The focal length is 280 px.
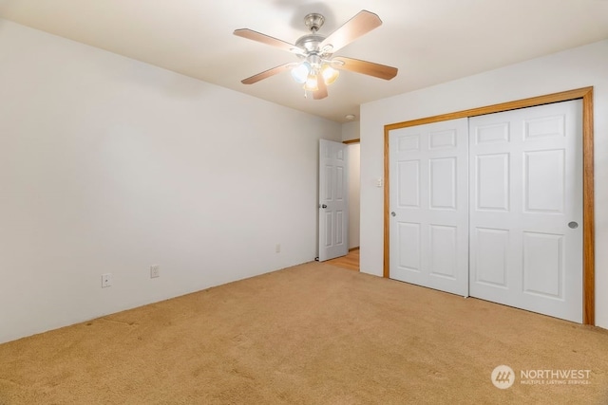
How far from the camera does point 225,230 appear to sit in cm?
345

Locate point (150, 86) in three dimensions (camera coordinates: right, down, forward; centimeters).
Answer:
(-154, -116, 279)

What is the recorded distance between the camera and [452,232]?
3193mm

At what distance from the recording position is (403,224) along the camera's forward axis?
359cm

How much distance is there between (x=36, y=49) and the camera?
2.19 m

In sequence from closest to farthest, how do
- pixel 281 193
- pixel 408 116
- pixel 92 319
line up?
pixel 92 319 → pixel 408 116 → pixel 281 193

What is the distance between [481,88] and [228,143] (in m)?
2.90

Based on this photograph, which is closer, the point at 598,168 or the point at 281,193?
the point at 598,168

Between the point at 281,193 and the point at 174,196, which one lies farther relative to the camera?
the point at 281,193

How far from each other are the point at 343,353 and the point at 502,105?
9.17ft

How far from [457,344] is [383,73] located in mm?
2092

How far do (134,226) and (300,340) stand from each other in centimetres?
192

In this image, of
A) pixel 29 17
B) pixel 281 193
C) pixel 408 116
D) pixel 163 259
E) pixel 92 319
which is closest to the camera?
pixel 29 17

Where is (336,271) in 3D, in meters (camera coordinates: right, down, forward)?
(0.47, 1.00, 4.00)

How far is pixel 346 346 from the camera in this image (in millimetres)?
2068

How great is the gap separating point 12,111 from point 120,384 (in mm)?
2137

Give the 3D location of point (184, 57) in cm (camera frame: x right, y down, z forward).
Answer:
(-112, -137, 261)

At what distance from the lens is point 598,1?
182cm

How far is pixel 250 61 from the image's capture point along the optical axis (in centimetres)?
265

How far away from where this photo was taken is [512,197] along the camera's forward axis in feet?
9.13

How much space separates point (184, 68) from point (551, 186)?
3.74 m

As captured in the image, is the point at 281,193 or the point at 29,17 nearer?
the point at 29,17

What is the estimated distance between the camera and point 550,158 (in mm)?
2559
